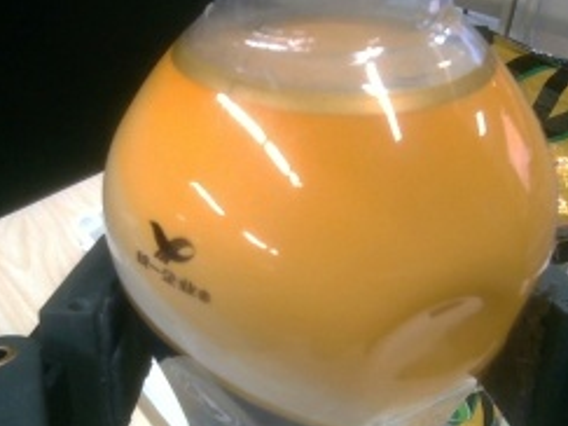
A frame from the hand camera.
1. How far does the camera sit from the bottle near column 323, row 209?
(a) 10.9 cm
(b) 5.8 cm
b
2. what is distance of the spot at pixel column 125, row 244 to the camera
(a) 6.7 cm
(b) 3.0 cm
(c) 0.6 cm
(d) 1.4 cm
a
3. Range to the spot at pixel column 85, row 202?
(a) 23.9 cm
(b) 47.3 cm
b
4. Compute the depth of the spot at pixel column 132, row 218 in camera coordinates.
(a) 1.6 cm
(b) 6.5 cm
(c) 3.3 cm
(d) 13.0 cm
b
